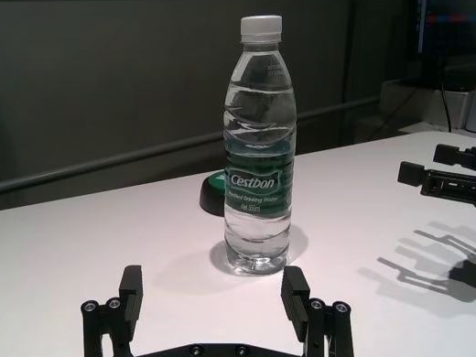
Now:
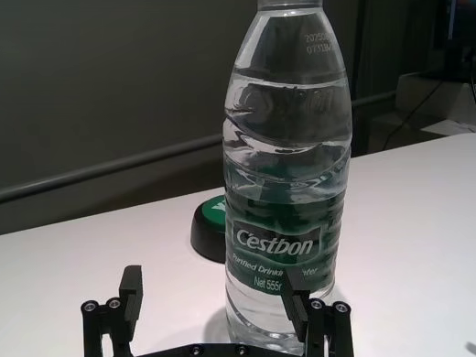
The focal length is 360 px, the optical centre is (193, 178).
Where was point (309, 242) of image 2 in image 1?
[272, 180]
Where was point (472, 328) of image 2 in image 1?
[383, 249]
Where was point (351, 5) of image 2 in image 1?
[340, 18]
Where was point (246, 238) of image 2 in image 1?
[236, 179]
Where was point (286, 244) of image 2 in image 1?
[258, 182]
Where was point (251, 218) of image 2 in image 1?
[239, 167]
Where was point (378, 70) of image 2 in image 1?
[365, 76]
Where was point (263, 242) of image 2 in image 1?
[246, 181]
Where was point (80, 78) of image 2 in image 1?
[103, 81]
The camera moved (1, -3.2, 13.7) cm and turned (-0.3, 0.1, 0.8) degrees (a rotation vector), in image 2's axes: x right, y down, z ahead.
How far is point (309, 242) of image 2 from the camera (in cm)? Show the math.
In image 1: (272, 180)
Lens distortion: small
With the camera's turn undone = (272, 180) rotated by (0.3, -0.1, -0.8) degrees = (271, 177)
Parallax in y = 177 - 242 = -65 px
Pixels from centre = 177 - 178 = -1 px
Depth = (focal length * move down - pixels from centre * move ahead) / parallax = (360 * (-3.2) - (-1) * 13.7) / (-65) = (-1152 - (-13.7)) / (-65) = -1138.3 / (-65) = 17.5 cm
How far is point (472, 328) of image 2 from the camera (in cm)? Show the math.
In image 1: (383, 249)
Lens distortion: small
With the camera's turn undone = (383, 249) rotated by (0.3, -0.1, -0.8) degrees = (383, 244)
Parallax in x = 383 - 472 = -89 px
Pixels from centre = 383 - 193 = 190 px
Depth = (focal length * move right - pixels from centre * move ahead) / parallax = (360 * 1 - 190 * 13.7) / (-89) = (360 - 2603) / (-89) = -2243 / (-89) = 25.2 cm
